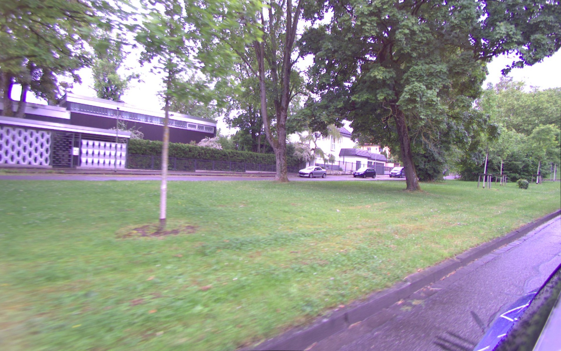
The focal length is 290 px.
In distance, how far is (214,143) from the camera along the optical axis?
1213 inches

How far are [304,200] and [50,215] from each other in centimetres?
677

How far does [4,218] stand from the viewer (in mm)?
5283

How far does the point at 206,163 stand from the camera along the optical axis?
29.5 m

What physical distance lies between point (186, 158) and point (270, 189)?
17.3 metres

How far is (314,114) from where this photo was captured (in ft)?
44.5

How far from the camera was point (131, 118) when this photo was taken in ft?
97.7

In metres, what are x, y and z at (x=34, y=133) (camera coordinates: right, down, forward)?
(-16.77, -2.59, 20.10)

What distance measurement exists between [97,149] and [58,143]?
250 centimetres

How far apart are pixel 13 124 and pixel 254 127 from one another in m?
21.9

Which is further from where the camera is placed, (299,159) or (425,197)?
(299,159)

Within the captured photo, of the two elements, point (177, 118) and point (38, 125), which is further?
point (177, 118)

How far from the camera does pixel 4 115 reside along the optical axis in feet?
70.0

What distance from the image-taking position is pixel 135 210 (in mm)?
6732

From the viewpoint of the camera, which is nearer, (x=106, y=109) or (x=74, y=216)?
(x=74, y=216)

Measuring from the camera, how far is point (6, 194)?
769cm

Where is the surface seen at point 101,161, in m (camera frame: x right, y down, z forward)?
(-13.84, -0.78, 22.95)

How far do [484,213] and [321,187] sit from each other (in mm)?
7792

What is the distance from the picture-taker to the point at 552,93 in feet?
166

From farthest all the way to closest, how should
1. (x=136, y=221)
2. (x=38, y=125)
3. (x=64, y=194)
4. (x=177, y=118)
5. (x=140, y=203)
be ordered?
(x=177, y=118), (x=38, y=125), (x=64, y=194), (x=140, y=203), (x=136, y=221)

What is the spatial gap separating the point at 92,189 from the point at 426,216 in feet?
34.0

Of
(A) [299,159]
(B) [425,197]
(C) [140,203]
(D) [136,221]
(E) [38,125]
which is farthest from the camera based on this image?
(A) [299,159]

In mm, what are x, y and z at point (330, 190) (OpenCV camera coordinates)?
(2637, 863, 14371)
